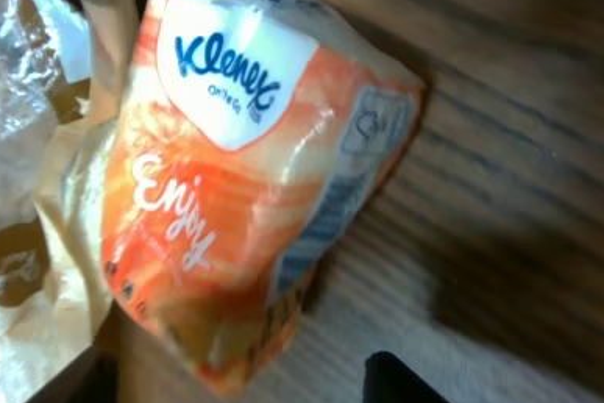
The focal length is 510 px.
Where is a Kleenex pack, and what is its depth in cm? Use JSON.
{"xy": [244, 178], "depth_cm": 9.3}
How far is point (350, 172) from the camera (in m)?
0.090
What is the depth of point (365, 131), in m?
0.087
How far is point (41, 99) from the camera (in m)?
0.117
